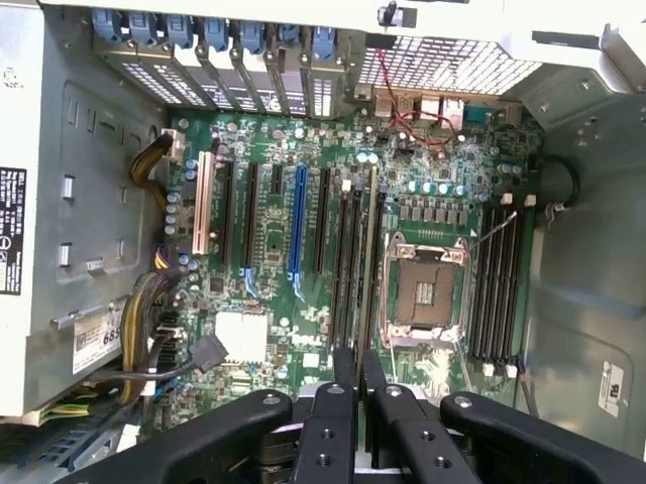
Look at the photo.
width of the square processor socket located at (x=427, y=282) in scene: 5 cm
